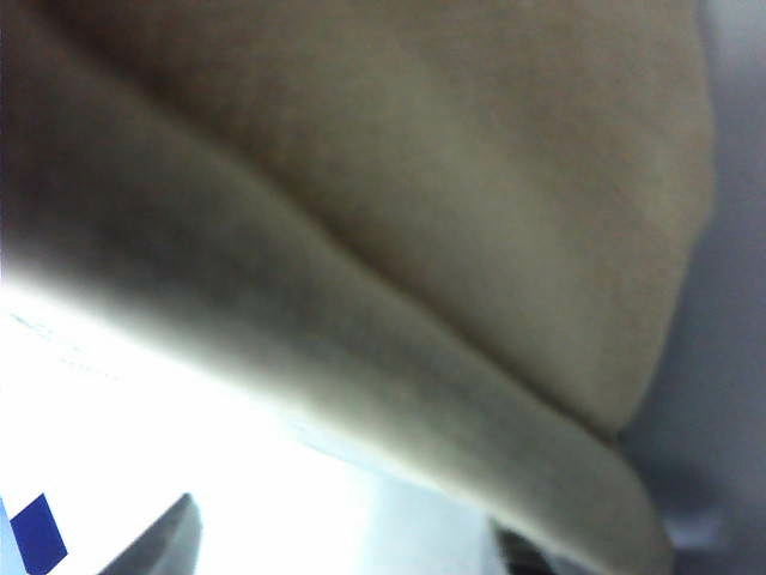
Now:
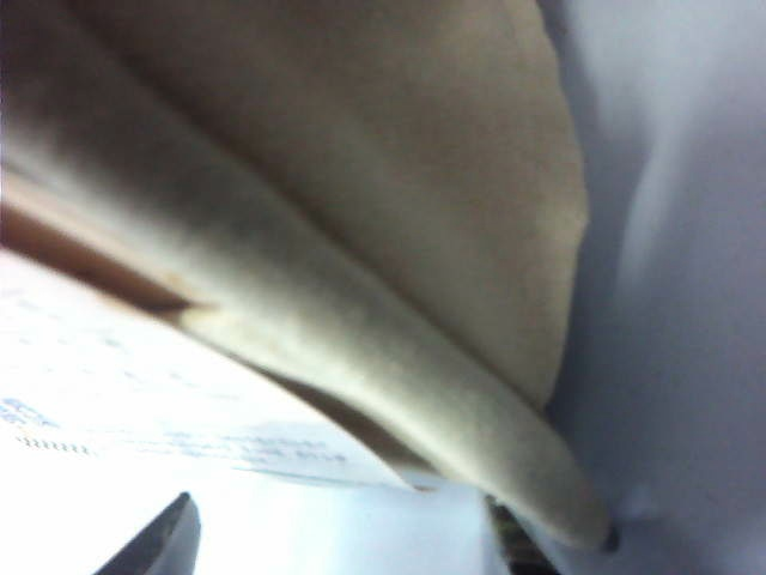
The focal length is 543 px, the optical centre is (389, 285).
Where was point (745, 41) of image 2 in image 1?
out of view
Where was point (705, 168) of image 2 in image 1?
out of view
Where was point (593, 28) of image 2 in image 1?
out of view
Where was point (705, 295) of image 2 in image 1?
out of view
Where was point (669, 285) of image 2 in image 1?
out of view
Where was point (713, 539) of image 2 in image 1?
out of view
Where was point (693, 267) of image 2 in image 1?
out of view
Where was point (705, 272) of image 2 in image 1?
out of view
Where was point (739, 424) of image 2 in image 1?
out of view
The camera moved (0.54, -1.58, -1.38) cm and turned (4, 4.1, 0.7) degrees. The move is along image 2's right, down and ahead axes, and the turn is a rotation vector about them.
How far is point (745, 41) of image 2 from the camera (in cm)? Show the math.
Same point in image 1: out of view, so can't triangulate
Depth by eye ≈ 10.0 cm
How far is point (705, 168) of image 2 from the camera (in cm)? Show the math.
Same point in image 1: out of view, so can't triangulate
Depth by eye ≈ 10.2 cm
